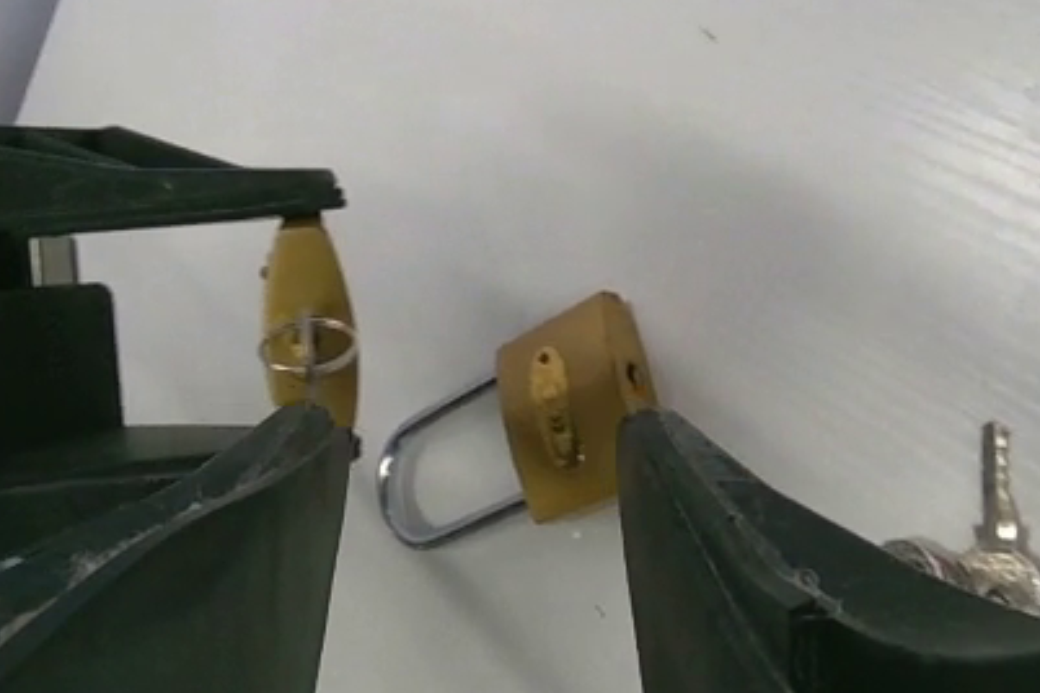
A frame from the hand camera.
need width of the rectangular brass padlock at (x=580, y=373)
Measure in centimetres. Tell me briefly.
The physical width of the rectangular brass padlock at (x=580, y=373) comes out to 4.6 centimetres.

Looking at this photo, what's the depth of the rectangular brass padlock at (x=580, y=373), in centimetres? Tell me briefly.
The camera sees the rectangular brass padlock at (x=580, y=373) at a depth of 28.9 centimetres.

